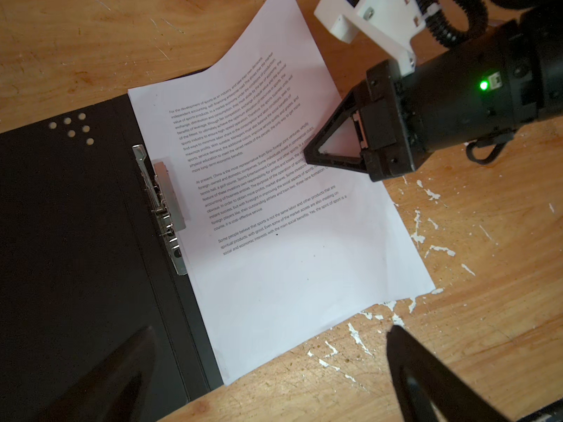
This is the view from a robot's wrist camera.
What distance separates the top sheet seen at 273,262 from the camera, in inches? 10.1 inches
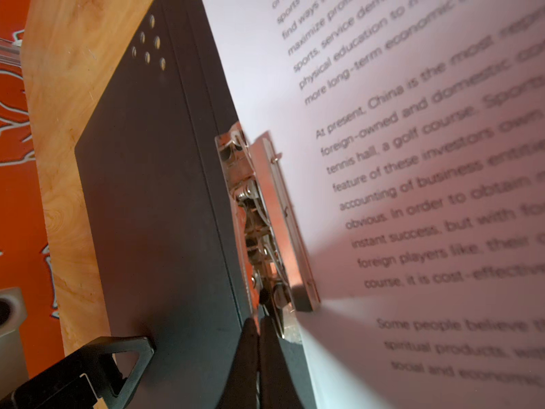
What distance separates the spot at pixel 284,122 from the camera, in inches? 3.9 inches
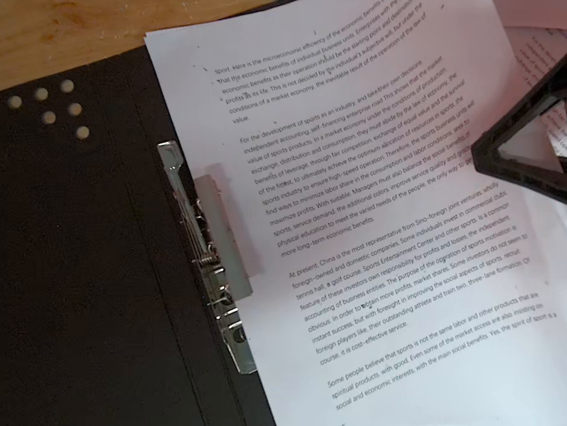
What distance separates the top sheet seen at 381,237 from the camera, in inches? 9.8 inches
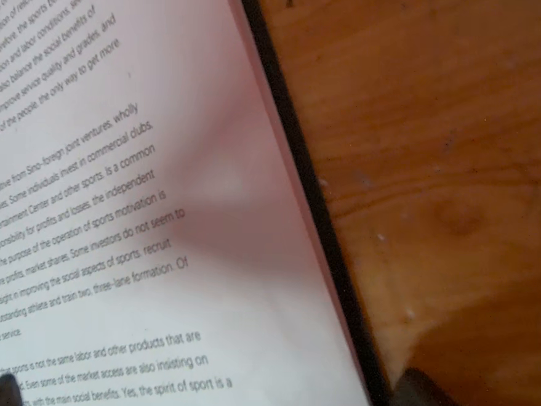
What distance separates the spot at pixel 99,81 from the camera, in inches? 5.0 inches
